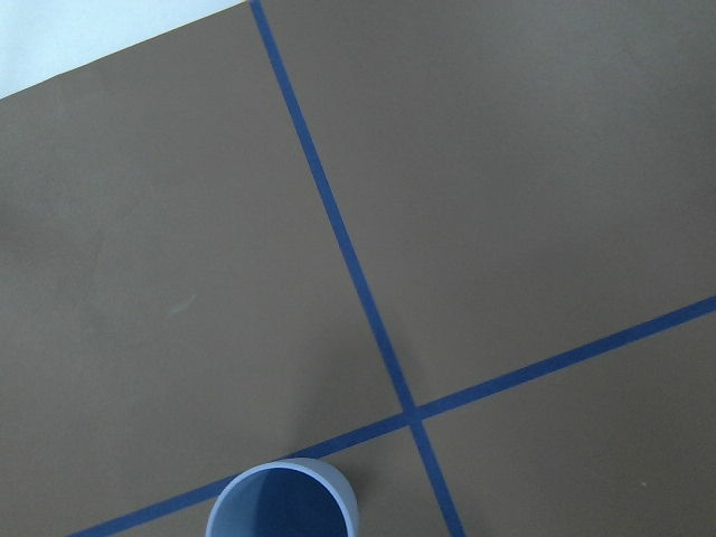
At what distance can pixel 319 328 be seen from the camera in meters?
0.397

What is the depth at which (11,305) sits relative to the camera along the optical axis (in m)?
0.427

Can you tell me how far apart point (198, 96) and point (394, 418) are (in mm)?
318

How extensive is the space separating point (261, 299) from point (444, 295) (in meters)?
0.142

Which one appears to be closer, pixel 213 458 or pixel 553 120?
pixel 213 458

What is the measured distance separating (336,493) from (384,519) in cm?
11.1

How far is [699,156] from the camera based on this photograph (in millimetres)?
398

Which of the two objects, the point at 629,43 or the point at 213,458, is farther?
the point at 629,43

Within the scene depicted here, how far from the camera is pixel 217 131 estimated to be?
445 millimetres

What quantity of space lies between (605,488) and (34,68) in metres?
0.589

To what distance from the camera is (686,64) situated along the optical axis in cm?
41.7

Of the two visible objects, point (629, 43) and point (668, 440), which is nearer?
point (668, 440)

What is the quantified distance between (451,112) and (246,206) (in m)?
0.185

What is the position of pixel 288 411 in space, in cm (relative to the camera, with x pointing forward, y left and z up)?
(38.5, 5.2, -10.3)

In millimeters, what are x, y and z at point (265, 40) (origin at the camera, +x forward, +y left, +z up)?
(461, 82, 205)

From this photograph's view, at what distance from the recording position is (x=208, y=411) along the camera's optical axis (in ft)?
1.284

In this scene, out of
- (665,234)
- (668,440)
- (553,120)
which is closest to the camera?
(668,440)

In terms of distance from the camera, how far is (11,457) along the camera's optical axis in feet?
1.307

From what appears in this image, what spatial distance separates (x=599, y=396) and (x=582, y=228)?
124 millimetres

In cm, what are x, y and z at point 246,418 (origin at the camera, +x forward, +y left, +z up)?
(38.7, 8.3, -11.0)

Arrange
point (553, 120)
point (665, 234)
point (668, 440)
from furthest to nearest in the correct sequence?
point (553, 120), point (665, 234), point (668, 440)

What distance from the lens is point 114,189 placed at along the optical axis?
44.2 cm

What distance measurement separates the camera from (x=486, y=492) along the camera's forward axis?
359 mm
